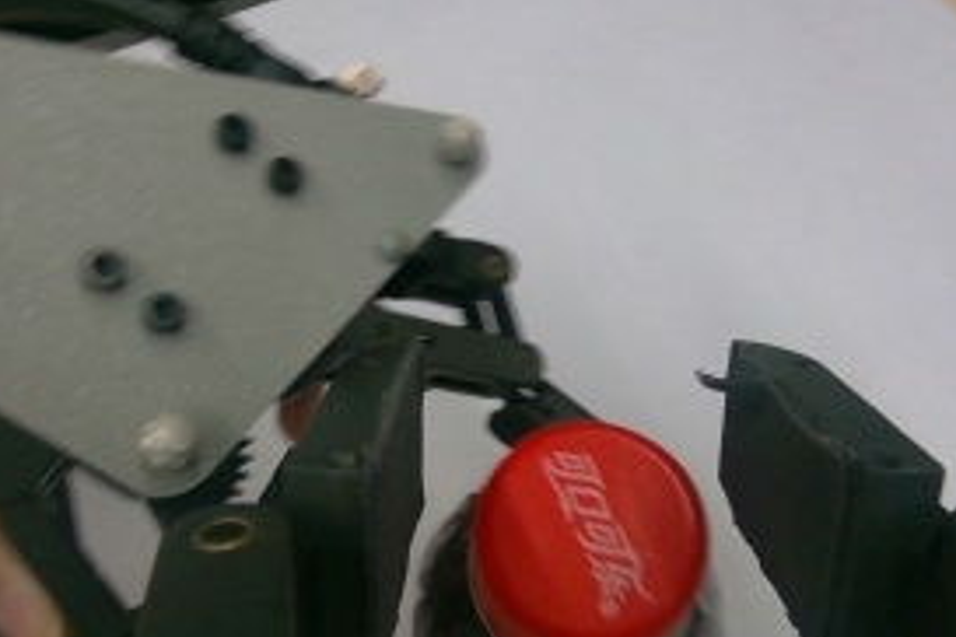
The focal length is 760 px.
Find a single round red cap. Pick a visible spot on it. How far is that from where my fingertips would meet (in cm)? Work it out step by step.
Where the fingertips would meet: pixel (566, 400), depth ≈ 11.2 cm
Single round red cap: pixel (590, 544), depth ≈ 7.8 cm
Ahead = object depth − fingertip depth = 7.8 − 11.2 = -3.4 cm
Right of the fingertips ≈ 0.0 cm
Down from the fingertips ≈ 1.3 cm
Straight-line distance = √(ahead² + right² + down²) = √((-3.4)² + 0.0² + 1.3²) = 3.6 cm
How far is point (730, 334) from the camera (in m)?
0.326
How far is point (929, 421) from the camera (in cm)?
30.4
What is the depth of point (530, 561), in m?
0.078
